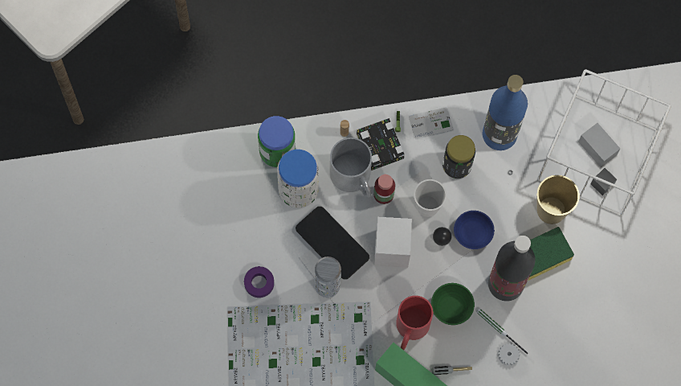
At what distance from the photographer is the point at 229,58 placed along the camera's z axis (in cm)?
446.7

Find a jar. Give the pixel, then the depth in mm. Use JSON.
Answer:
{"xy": [298, 178], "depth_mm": 3425}

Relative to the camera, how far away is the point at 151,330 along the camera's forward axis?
3.475 m

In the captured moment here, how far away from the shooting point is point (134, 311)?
137.28 inches

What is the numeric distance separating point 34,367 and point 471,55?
5.230 feet

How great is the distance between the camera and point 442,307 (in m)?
3.494

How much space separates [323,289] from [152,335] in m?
0.368

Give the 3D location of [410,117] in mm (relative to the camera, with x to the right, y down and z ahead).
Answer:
(152, -164, 3628)

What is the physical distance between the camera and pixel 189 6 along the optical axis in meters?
4.511

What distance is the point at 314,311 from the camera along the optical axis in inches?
137.42

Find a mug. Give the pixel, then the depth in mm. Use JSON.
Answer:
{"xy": [413, 318], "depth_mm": 3486}

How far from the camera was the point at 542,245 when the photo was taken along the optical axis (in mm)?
3505

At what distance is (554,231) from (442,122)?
13.50 inches

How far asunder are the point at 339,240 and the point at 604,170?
0.580m

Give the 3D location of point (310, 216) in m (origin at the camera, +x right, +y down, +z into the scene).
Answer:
(-0.064, 0.050, 3.546)

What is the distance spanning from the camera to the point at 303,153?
3.442m
